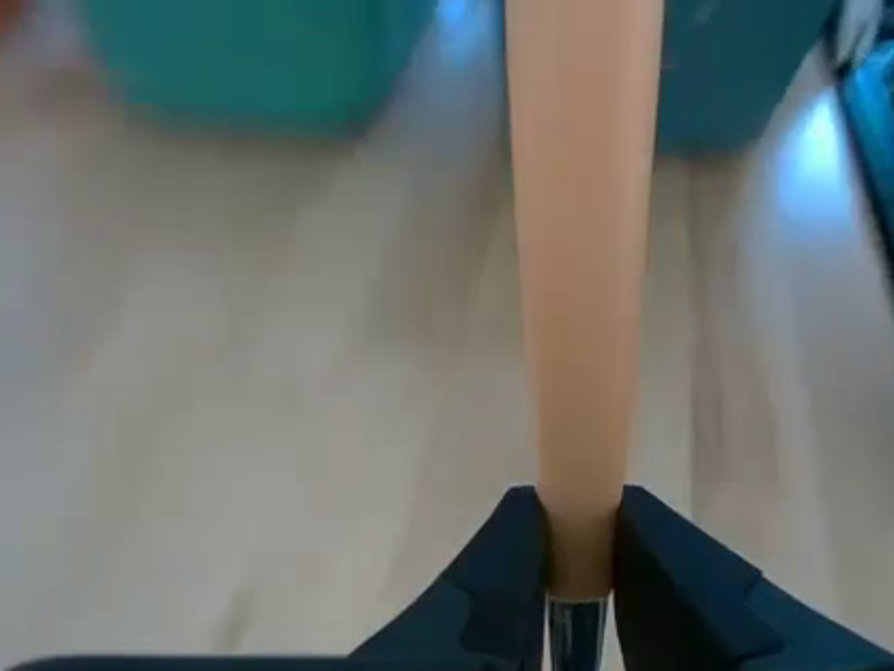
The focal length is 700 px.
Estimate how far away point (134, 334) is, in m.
0.27
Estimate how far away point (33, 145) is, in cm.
34.3
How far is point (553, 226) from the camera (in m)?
0.07
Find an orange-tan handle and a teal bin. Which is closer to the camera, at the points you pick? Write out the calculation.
Orange-tan handle: pixel (581, 41), depth ≈ 6.2 cm
Teal bin: pixel (284, 65), depth ≈ 35.0 cm
Comparison: 6.2 < 35.0
Closer: orange-tan handle
